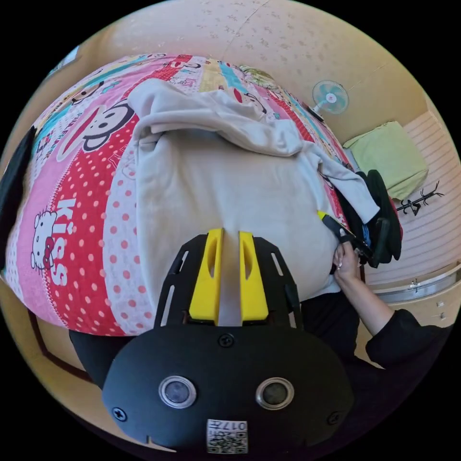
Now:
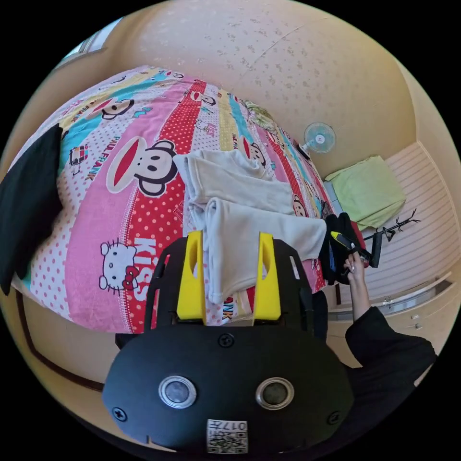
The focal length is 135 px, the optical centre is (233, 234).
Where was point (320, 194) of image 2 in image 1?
[340, 156]
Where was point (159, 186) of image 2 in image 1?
[103, 138]
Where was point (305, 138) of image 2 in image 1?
[315, 99]
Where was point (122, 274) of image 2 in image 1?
[43, 249]
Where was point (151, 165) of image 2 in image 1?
[103, 123]
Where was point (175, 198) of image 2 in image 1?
[117, 145]
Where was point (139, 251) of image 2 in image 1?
[59, 217]
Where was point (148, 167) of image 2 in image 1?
[99, 125]
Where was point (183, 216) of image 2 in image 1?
[119, 161]
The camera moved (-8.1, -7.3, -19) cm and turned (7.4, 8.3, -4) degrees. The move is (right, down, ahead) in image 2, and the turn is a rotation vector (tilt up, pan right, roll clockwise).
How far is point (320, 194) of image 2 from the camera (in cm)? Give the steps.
Same point in image 1: (340, 156)
Lens distortion: too large to triangulate
Depth: about 126.4 cm
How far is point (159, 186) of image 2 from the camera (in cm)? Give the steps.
Same point in image 1: (103, 138)
Lens distortion: too large to triangulate
Depth: about 33.4 cm
